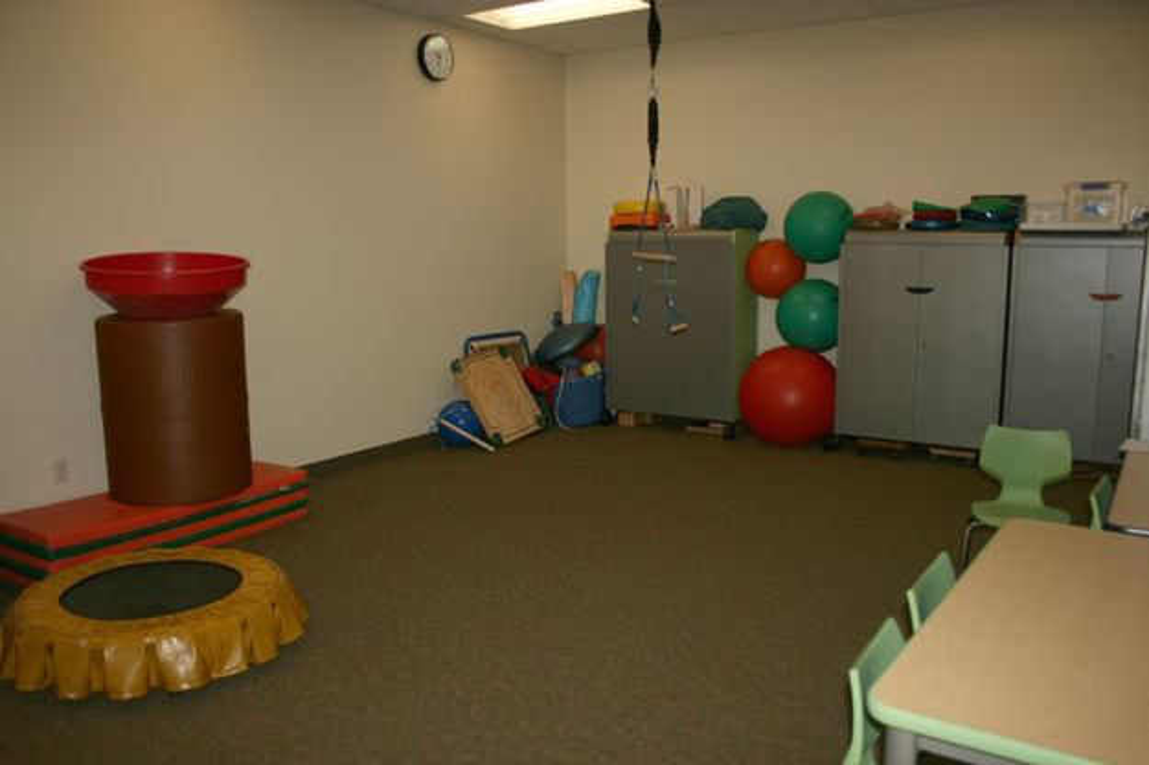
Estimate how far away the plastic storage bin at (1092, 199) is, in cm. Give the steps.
Endpoints: (1064, 201), (1126, 201)
Real span ~ 38.8 cm
Span in pixels = 1126 - 1064 = 62 px
Focal length ~ 920 px
Depth = focal length * real span / span in pixels = 920 * 38.8 / 62 = 575.7 cm
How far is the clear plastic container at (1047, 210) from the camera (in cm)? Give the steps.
Endpoints: (1026, 212), (1064, 212)
Real span ~ 24.8 cm
Span in pixels = 1064 - 1026 = 38 px
Depth = focal length * real span / span in pixels = 920 * 24.8 / 38 = 600.4 cm
